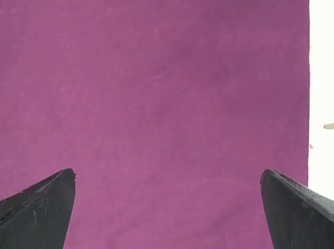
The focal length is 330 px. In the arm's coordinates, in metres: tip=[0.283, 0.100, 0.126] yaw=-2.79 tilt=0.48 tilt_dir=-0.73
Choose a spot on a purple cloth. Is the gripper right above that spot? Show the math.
Purple cloth: pixel (105, 57)
Going straight down, the gripper lands at: (205, 96)
Offset right in the picture ≈ -0.078 m
Offset up in the picture ≈ 0.026 m
Picture right, in the arm's axes = (cos(yaw), sin(yaw)) = (cos(-2.79), sin(-2.79)) = (-0.939, -0.344)
Picture up, in the arm's axes = (-sin(yaw), cos(yaw)) = (0.344, -0.939)
Move = offset right * picture right + offset up * picture up = -0.078 * (-0.939, -0.344) + 0.026 * (0.344, -0.939) = (0.082, 0.002) m
Goal = tip + move = (0.283, 0.100) + (0.082, 0.002) = (0.365, 0.102) m
Distance to move = sqrt(0.082^2 + 0.002^2) = 0.082 m
Lined up (within 0.02 m)? 0.082 >= 0.02, so no
